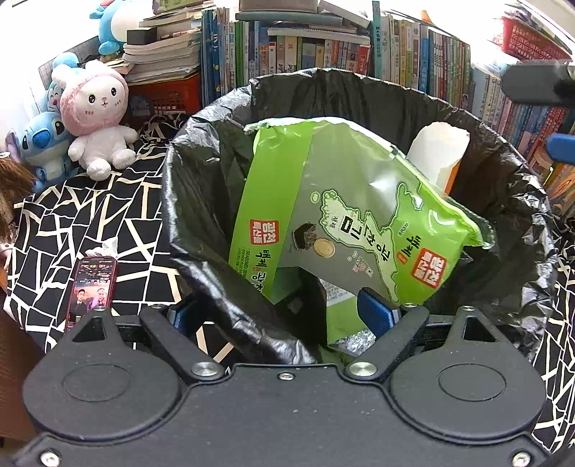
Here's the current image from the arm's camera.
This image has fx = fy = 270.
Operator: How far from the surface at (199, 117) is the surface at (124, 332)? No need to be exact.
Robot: 6 in
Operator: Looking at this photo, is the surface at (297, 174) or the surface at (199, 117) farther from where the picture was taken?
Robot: the surface at (199, 117)
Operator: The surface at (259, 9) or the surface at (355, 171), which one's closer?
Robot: the surface at (355, 171)
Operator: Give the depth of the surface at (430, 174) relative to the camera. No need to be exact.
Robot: 8 in
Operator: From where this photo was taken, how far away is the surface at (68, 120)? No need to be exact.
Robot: 15 in
